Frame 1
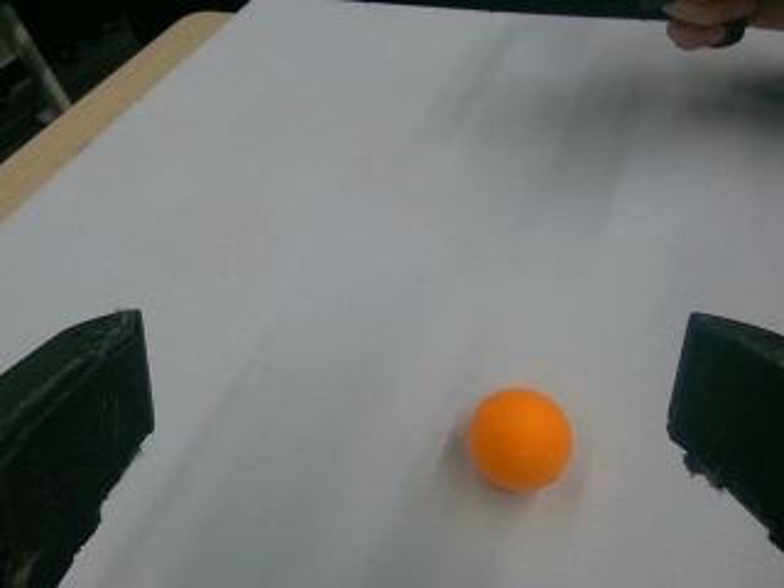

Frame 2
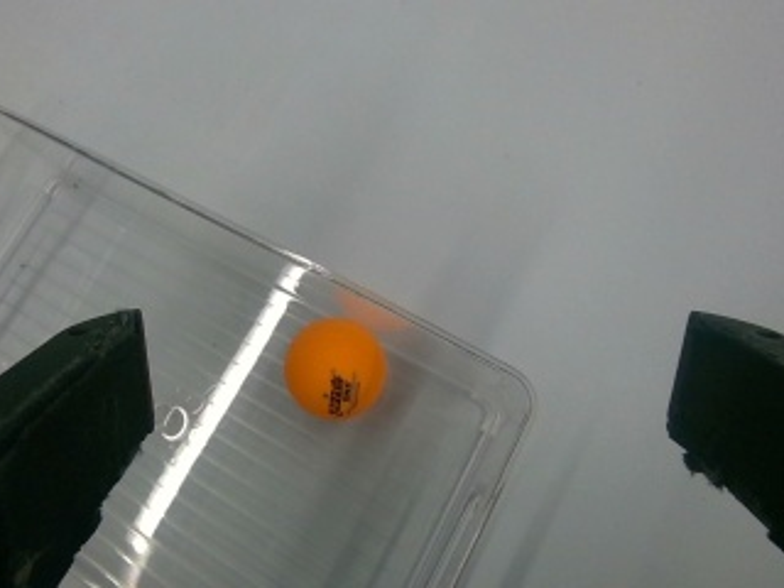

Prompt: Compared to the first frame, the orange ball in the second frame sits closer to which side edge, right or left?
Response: left

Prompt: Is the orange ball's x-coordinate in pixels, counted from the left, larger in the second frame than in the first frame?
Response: no

